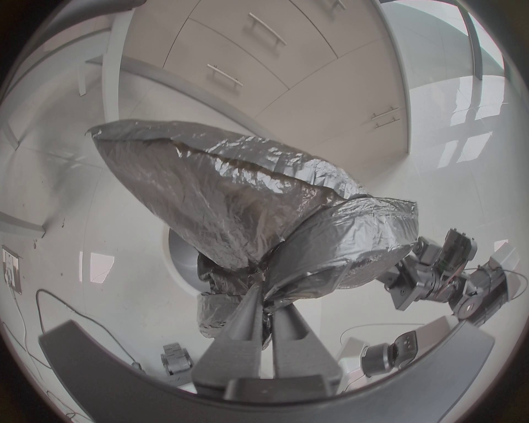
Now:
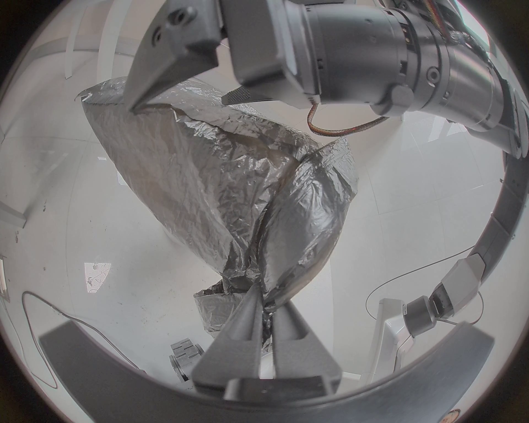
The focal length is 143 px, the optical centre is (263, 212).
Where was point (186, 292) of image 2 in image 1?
[180, 306]
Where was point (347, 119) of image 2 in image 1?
[352, 149]
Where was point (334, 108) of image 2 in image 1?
[340, 139]
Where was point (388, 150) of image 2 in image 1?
[391, 183]
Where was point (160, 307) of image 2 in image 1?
[158, 315]
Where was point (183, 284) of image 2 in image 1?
[178, 299]
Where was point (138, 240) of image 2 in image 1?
[145, 260]
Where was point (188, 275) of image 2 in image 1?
[184, 292]
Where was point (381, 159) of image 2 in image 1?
[383, 192]
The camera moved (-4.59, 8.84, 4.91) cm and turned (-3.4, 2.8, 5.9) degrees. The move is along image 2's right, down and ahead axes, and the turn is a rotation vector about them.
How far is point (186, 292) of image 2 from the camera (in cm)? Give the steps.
In image 1: (180, 306)
Lens distortion: too large to triangulate
Estimated depth ≈ 31.3 cm
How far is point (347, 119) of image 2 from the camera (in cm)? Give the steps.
In image 1: (352, 149)
Lens distortion: too large to triangulate
Estimated depth ≈ 70.7 cm
